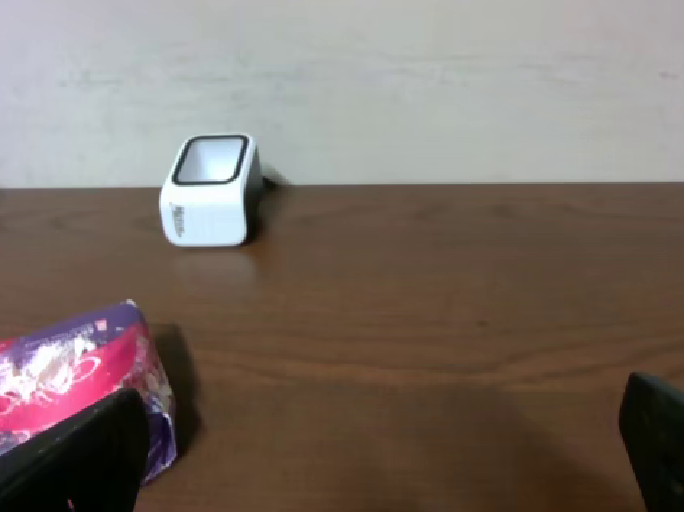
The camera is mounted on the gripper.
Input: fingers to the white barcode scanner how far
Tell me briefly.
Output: From the end effector fingertips to the white barcode scanner it is 42.0 cm.
